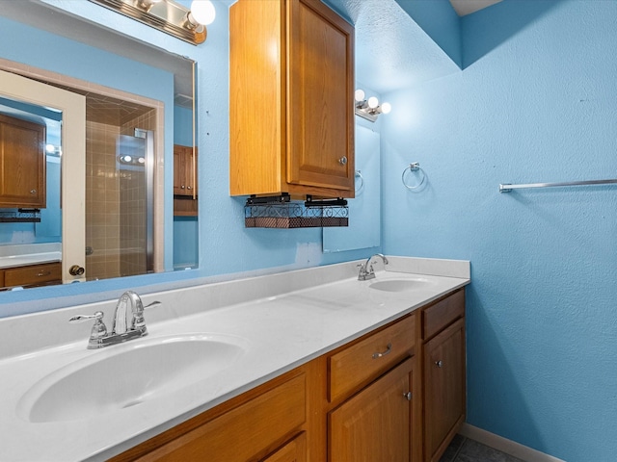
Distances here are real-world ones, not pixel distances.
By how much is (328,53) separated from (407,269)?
1.41m

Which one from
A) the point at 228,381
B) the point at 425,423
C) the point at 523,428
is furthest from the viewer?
the point at 523,428

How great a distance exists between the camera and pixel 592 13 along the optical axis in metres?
1.56

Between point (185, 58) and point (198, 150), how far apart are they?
1.11 ft

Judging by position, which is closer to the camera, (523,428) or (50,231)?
(50,231)

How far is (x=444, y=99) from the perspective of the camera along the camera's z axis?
202 cm

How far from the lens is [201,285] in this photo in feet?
4.15

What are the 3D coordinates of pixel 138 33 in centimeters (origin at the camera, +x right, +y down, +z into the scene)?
(-57, -67, 112)

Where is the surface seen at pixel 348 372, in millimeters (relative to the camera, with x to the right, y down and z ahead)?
(121, 428, 1008)

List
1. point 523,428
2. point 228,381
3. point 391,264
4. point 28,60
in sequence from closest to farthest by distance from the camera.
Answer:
point 228,381 < point 28,60 < point 523,428 < point 391,264

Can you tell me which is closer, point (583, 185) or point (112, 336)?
point (112, 336)

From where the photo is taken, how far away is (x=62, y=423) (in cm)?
57

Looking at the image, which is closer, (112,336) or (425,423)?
(112,336)

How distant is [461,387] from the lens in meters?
1.87

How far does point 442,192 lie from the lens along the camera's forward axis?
204 centimetres

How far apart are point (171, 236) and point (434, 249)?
5.13 ft

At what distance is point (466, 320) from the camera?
194 centimetres

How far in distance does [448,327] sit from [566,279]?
0.61 m

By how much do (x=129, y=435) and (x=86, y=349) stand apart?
496 millimetres

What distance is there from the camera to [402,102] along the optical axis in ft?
7.27

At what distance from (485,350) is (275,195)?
1505 millimetres

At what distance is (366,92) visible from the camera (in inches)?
86.5

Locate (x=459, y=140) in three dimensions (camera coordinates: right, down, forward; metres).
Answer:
(0.89, -0.54, 1.97)
